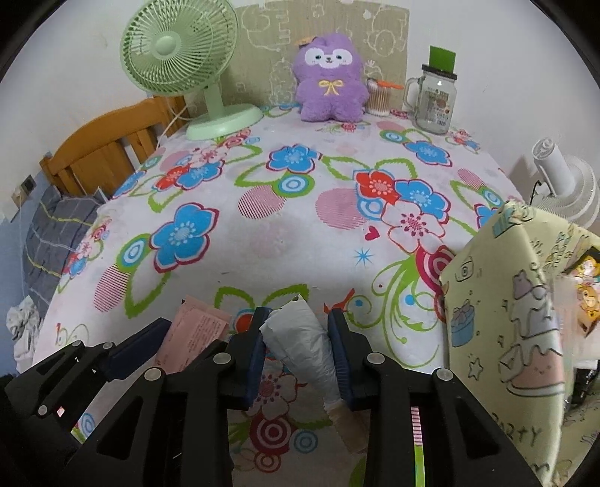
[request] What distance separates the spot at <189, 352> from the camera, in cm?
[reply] 11.8
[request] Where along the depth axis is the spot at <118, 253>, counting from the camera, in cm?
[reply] 21.8
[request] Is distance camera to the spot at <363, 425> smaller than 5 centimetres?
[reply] no
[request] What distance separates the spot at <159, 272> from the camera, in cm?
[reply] 19.7
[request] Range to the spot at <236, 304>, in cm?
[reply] 17.4
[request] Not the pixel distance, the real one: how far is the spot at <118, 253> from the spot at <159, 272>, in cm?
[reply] 8.7
